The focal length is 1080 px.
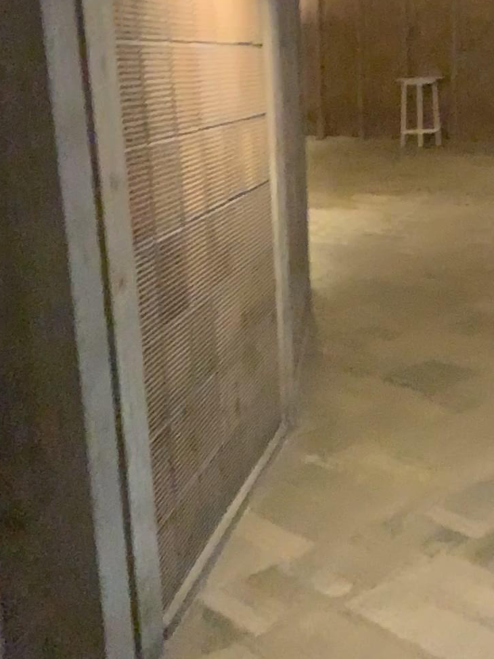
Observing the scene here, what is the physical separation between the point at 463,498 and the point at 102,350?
1.75m

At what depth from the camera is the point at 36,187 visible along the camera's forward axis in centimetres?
230

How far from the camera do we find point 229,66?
143 inches

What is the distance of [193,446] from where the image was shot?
3250mm

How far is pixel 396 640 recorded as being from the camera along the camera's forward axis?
2849 millimetres

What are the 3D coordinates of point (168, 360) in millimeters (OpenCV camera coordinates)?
(-217, 86, 3015)

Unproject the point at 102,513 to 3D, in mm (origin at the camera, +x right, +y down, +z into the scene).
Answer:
(-331, 421, 2503)

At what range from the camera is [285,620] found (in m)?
2.99

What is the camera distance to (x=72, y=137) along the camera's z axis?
7.70 feet

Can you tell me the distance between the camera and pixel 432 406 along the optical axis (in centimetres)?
472

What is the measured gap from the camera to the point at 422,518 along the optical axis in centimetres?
361

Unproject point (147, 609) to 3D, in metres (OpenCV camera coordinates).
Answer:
(-0.26, 0.73, 2.82)

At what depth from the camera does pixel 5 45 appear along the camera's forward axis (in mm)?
2227
